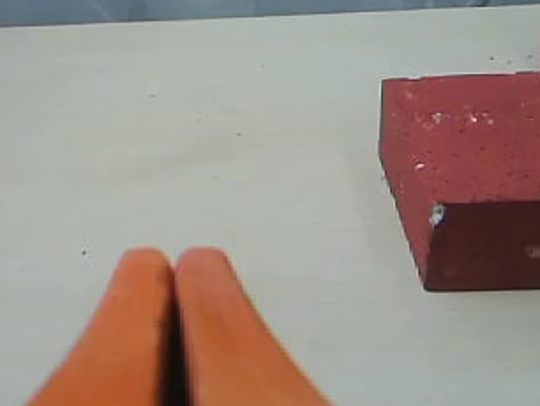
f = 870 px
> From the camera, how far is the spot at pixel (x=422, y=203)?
It's roughly 41.3 cm from the lens.
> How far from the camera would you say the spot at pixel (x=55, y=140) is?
It's about 53.7 cm away.
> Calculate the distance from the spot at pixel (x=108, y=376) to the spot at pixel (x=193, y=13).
66.4 cm
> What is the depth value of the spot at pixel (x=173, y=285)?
Close to 10.4 cm.
